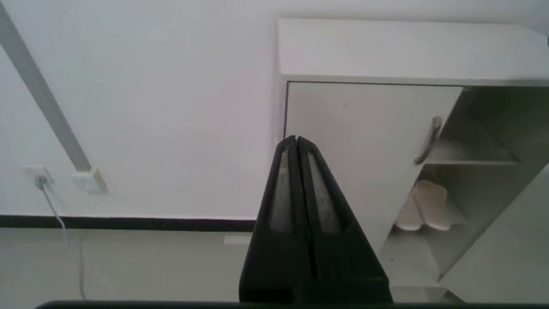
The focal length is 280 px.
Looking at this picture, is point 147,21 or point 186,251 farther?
point 186,251

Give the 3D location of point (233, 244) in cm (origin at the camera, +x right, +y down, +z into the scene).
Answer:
(-15.6, 33.5, 110.6)

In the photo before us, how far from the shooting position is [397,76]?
0.399 meters

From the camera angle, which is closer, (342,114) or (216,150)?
(342,114)

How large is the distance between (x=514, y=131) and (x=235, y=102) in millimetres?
663

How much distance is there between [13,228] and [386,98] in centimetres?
144.6

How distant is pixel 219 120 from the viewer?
800 mm

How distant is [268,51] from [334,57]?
27.4 centimetres

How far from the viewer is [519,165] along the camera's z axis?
2.024 feet

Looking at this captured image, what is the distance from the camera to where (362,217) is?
0.620 metres

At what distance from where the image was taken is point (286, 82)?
0.393 meters

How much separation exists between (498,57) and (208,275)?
101.8 centimetres

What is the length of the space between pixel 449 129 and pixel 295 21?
46.3 centimetres

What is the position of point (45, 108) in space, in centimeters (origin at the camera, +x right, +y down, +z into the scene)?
(-61.3, -13.4, 75.5)

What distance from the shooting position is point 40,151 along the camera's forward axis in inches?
34.60

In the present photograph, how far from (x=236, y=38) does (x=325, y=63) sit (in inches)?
12.51

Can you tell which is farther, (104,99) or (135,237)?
(135,237)

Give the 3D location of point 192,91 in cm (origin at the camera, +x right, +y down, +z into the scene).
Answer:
(-21.2, -17.6, 74.2)

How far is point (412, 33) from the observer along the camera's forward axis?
561 millimetres

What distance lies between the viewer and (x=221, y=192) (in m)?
1.001

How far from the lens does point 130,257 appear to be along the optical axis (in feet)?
3.478

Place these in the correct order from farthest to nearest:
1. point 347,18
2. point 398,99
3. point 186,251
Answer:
1. point 186,251
2. point 347,18
3. point 398,99

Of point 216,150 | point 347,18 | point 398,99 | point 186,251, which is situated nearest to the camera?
point 398,99
